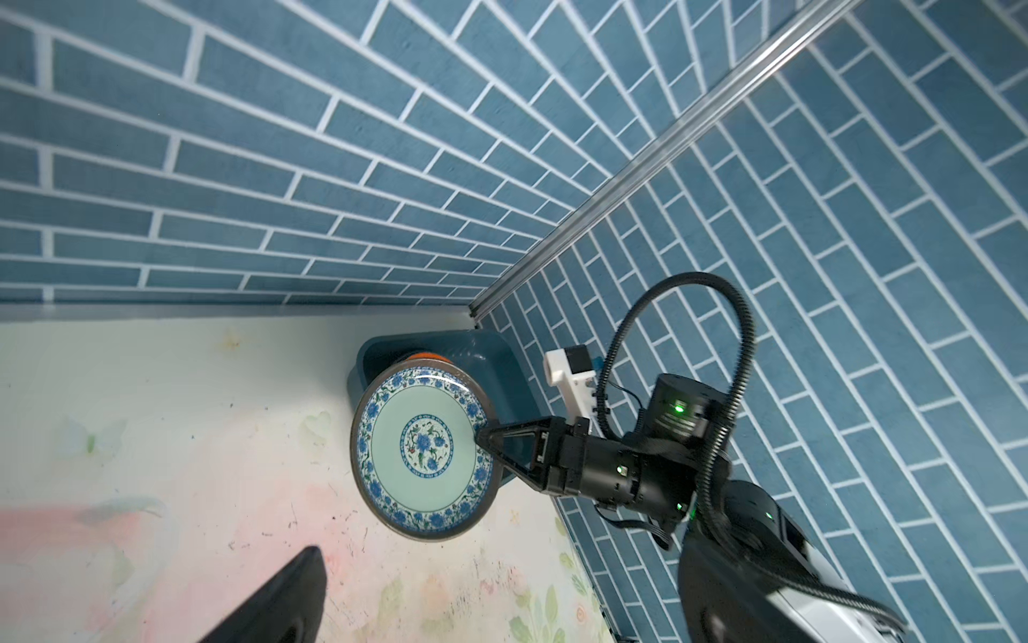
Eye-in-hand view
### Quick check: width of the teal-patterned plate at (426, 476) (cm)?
About 10.9 centimetres

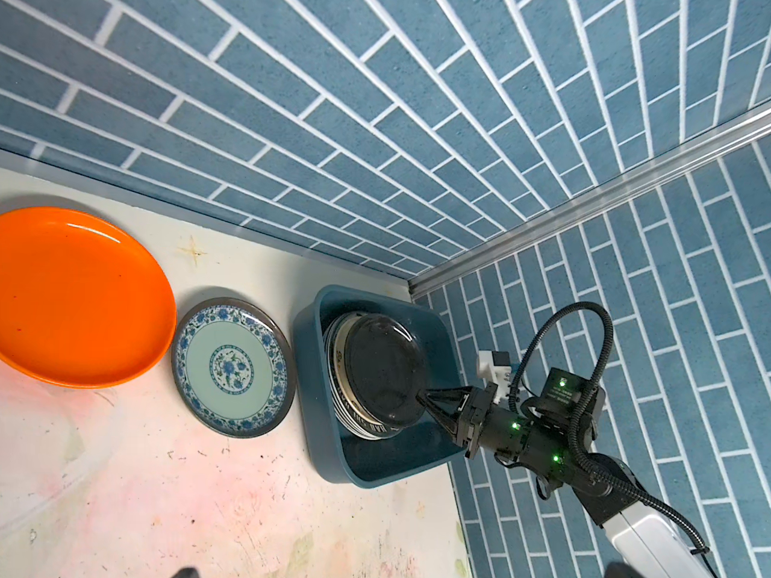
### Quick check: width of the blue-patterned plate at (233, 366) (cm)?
About 13.7 centimetres

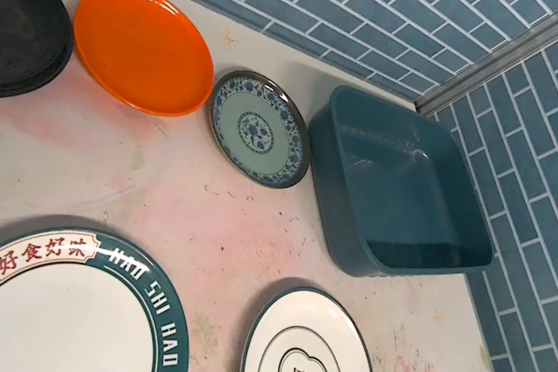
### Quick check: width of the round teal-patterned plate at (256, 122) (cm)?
About 15.1 centimetres

